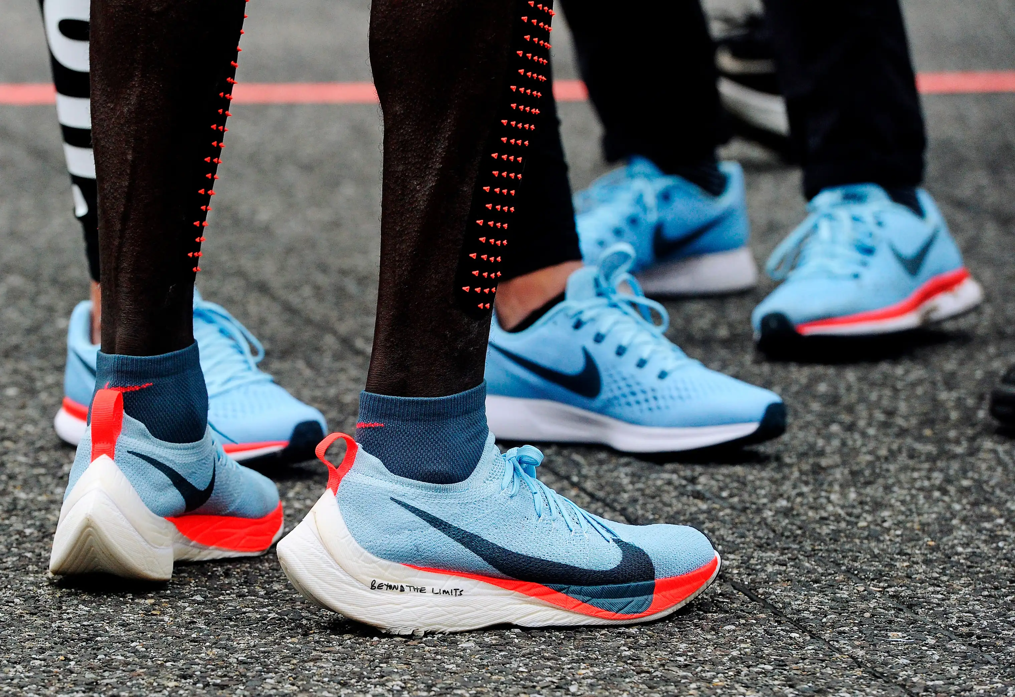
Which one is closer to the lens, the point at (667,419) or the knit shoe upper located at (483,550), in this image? The knit shoe upper located at (483,550)
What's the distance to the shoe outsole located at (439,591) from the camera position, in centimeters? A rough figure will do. About 119 centimeters
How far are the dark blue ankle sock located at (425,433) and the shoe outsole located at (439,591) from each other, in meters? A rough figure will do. About 0.11 meters
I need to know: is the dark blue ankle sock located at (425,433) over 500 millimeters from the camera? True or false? True
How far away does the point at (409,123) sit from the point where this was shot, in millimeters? About 1109 millimeters
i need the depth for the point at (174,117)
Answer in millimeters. About 1156 millimeters
